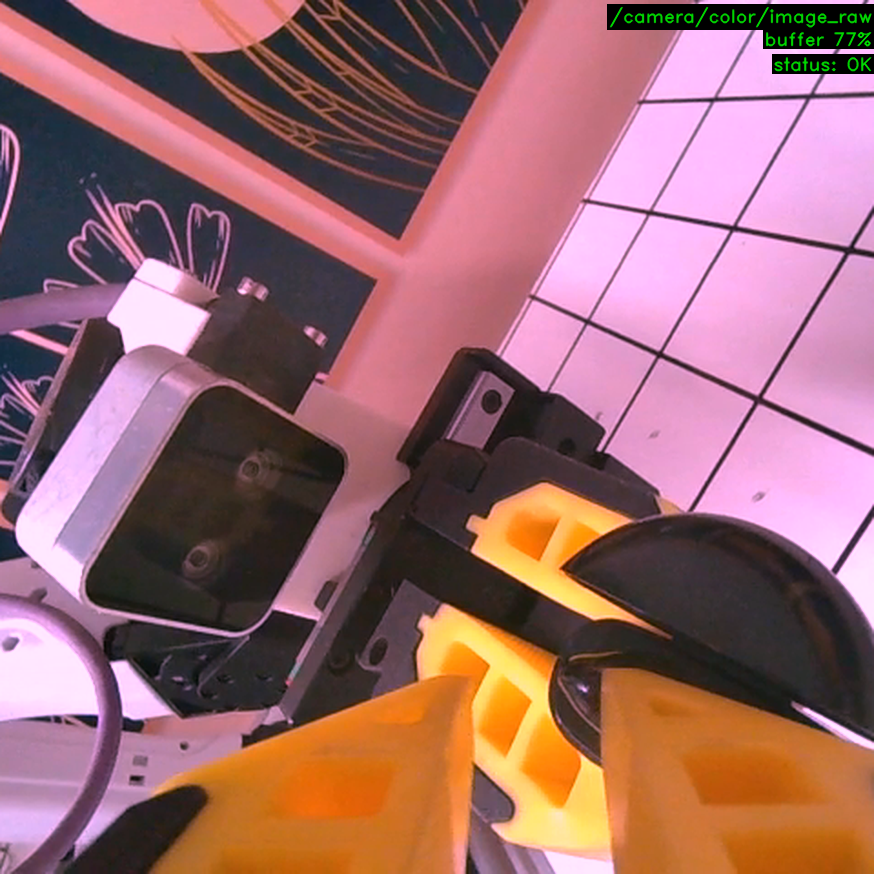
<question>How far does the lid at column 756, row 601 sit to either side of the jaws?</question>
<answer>Right 27 millimetres.</answer>
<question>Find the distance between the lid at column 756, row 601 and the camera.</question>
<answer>Around 87 millimetres.</answer>
